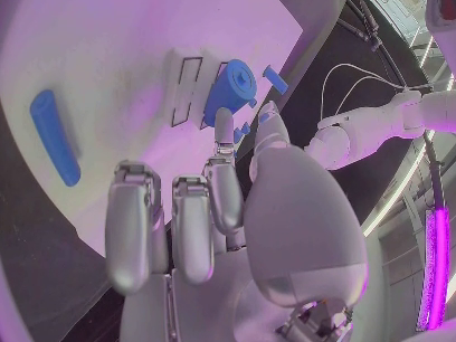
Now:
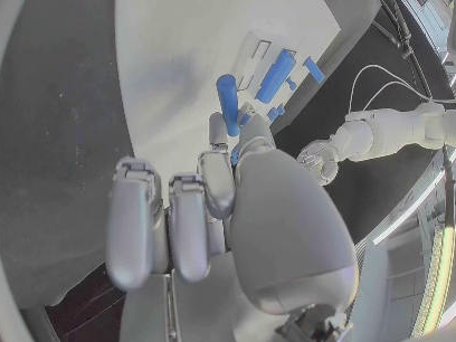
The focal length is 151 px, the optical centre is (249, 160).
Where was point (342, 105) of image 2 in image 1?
[312, 113]
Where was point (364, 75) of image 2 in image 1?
[334, 76]
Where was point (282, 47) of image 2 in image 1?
[219, 61]
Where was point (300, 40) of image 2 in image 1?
[252, 49]
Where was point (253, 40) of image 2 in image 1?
[176, 61]
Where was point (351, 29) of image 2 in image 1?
[315, 30]
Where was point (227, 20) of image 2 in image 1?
[132, 44]
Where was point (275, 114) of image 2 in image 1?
[241, 135]
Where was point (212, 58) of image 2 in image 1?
[127, 96]
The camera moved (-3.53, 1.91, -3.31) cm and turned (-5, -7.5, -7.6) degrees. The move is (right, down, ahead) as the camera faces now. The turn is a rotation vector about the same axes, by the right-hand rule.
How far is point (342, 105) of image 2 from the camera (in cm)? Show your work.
Match in image 1: (312, 113)
Lens distortion: too large to triangulate
Depth by eye ≈ 68.4 cm
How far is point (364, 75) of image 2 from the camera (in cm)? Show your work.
Match in image 1: (334, 76)
Lens distortion: too large to triangulate
Depth by eye ≈ 55.6 cm
